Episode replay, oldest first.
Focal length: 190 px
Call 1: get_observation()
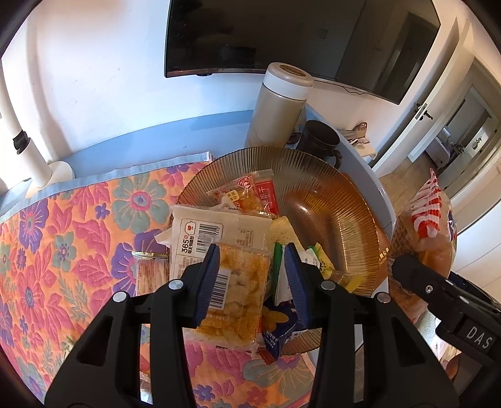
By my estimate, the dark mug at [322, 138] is 34.4 centimetres from the camera.
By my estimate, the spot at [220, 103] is 43.2 centimetres from the camera.
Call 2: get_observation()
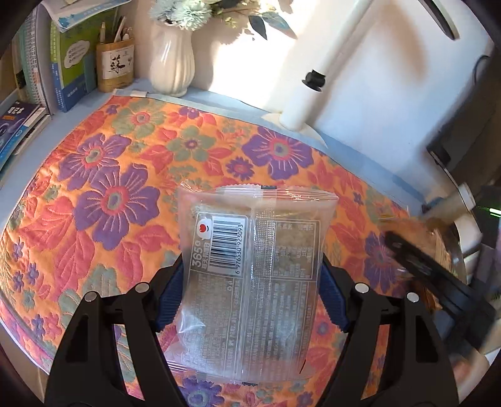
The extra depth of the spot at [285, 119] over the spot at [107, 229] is 18.2 centimetres.
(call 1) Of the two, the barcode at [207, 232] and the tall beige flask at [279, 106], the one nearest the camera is the barcode.
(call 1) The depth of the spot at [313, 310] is 6.6 centimetres.
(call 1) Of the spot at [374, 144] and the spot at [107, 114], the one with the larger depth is the spot at [374, 144].
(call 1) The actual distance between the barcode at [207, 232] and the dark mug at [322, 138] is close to 29.1 centimetres.
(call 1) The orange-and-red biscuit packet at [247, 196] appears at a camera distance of 25.3 centimetres.
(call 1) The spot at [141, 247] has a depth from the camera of 24.1 centimetres.
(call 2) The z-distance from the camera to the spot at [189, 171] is 25.1 centimetres.
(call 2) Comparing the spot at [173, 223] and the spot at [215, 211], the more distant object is the spot at [173, 223].
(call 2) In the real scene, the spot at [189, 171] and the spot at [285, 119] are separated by 22.0 centimetres, point to point.
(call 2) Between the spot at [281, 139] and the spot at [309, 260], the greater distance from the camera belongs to the spot at [281, 139].
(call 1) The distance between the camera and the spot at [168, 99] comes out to 34.9 centimetres.
